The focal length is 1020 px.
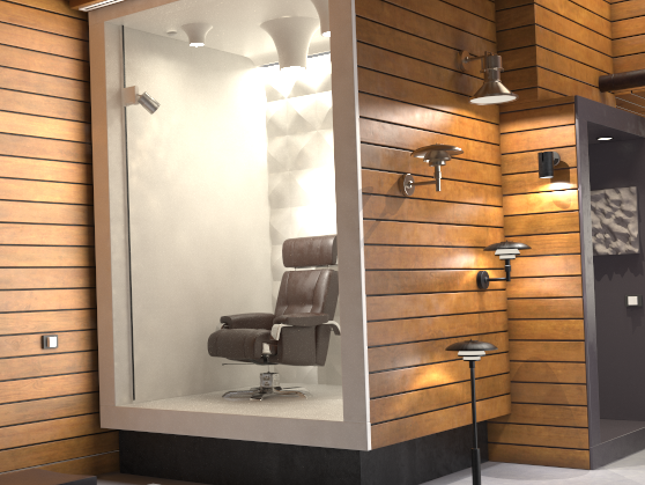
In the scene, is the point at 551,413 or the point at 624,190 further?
the point at 624,190

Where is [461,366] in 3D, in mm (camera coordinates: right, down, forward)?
(827, 741, 6206)

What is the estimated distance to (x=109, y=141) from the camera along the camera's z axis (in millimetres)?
6460

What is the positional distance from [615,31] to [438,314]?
3074 millimetres

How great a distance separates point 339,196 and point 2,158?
208 cm

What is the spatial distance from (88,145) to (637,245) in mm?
3954

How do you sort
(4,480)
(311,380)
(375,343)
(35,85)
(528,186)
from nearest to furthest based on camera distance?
(4,480)
(375,343)
(35,85)
(528,186)
(311,380)

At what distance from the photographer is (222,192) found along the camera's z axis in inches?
290

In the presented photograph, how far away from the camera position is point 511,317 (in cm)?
674

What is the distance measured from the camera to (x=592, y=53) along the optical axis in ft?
24.6

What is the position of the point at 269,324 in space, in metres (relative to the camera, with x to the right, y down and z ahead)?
(-0.37, 0.57, 7.12)

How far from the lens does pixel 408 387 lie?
568cm

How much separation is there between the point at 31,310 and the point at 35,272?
0.77 ft

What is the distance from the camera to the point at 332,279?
689 cm

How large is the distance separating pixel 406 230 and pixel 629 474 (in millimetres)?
2063

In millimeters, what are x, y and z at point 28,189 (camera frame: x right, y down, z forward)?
(-1792, -325, 6122)

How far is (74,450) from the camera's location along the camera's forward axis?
20.7ft

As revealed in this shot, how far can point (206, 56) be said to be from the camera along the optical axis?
7295mm

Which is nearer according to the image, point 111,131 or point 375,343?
point 375,343

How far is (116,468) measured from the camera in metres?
6.59

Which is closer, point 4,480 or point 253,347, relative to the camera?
point 4,480

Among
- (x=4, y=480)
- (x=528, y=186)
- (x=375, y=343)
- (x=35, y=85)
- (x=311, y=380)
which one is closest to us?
(x=4, y=480)

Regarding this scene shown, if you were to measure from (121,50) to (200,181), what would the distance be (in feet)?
3.60
